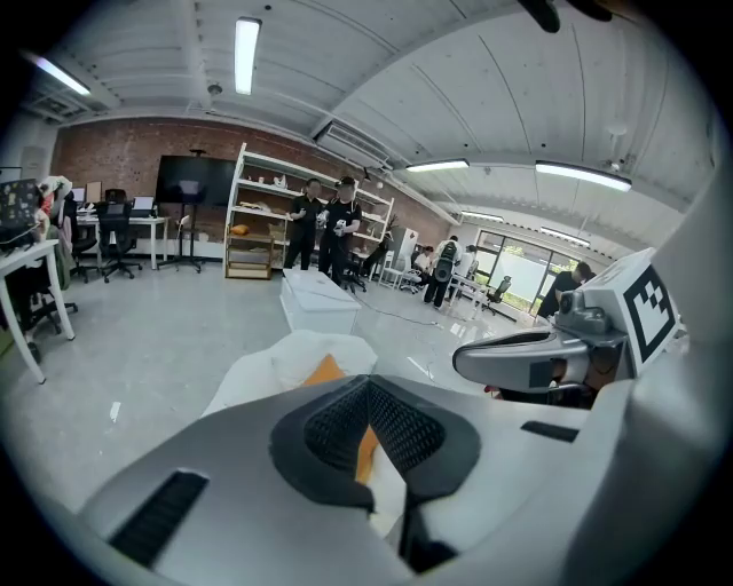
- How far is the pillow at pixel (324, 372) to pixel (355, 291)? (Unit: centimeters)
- 256.1 centimeters
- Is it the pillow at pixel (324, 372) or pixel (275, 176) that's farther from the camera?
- pixel (275, 176)
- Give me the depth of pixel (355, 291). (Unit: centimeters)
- 314.6 centimeters
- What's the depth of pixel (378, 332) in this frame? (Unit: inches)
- 78.1 inches
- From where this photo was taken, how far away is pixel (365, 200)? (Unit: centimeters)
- 376.6 centimeters
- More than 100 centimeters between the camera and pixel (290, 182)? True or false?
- true
